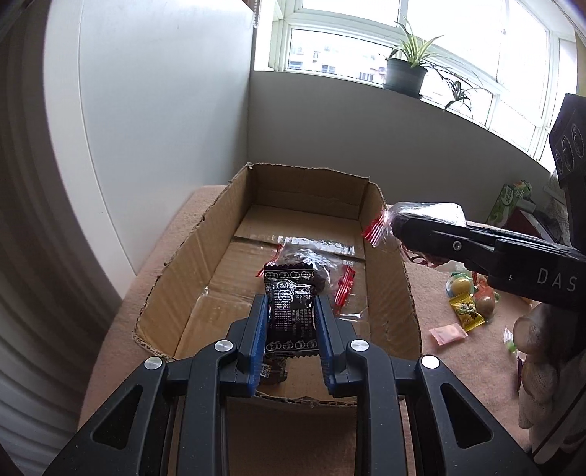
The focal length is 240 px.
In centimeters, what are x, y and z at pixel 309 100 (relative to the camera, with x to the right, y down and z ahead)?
(5.1, -41.4, 62.3)

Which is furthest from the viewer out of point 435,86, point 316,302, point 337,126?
point 435,86

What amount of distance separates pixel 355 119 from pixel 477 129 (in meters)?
0.49

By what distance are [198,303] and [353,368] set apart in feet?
0.52

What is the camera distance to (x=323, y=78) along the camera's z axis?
0.58m

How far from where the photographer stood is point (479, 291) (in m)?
0.22

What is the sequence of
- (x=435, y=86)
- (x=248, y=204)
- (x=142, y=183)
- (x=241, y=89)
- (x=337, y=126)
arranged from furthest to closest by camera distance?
1. (x=435, y=86)
2. (x=337, y=126)
3. (x=241, y=89)
4. (x=248, y=204)
5. (x=142, y=183)

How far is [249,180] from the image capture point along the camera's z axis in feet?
0.96

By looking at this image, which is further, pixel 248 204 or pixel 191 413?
pixel 248 204

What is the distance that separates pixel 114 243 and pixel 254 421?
18.8 centimetres

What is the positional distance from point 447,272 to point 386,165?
57.9cm

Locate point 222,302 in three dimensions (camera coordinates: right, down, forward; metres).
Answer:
(-0.061, 0.056, 0.192)

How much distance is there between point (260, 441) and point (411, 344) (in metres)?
0.12

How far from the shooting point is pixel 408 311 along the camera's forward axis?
0.455ft

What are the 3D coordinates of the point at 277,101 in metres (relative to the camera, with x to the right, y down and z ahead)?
(-0.046, -0.413, 0.629)

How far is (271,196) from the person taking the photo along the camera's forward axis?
1.018 feet

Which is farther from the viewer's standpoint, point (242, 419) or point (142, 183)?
point (142, 183)

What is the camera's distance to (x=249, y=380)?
67mm

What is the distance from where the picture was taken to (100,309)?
7.73 inches

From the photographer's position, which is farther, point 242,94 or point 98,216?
point 242,94

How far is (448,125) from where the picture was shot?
617 millimetres

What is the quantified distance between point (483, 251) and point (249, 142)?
74.8cm

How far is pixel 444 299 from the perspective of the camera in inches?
8.73
